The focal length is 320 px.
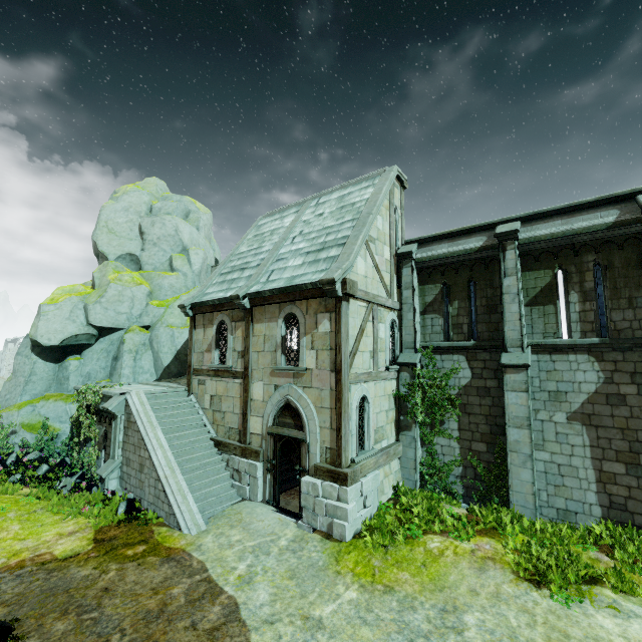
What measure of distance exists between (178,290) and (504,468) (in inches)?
804

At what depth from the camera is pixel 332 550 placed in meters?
8.69

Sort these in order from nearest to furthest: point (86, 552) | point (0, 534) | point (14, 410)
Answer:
1. point (86, 552)
2. point (0, 534)
3. point (14, 410)

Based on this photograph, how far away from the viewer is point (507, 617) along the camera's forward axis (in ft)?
21.1

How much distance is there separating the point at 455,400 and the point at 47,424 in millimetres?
19691

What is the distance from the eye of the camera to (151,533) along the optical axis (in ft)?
31.4

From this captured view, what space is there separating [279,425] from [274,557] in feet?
12.4

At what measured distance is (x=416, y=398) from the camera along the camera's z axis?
12227 mm

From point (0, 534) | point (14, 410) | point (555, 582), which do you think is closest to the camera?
point (555, 582)

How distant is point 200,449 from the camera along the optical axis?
12477mm

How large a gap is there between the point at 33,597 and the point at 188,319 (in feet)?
48.8

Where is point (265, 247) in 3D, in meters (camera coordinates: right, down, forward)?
(-2.64, -3.50, 15.24)

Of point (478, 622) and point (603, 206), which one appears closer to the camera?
point (478, 622)

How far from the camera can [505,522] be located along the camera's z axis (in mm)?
9055

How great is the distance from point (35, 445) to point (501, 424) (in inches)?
845

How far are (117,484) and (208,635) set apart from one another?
8.35m

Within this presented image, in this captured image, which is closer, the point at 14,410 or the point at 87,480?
the point at 87,480

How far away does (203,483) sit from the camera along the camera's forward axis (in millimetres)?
11234

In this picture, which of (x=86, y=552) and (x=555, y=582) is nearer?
(x=555, y=582)

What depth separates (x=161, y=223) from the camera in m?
22.7

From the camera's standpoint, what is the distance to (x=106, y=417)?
45.9 ft

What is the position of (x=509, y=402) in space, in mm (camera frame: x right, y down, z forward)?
(6194, 2692, 10570)

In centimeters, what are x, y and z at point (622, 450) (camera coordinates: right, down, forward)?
(860, 371, 916)
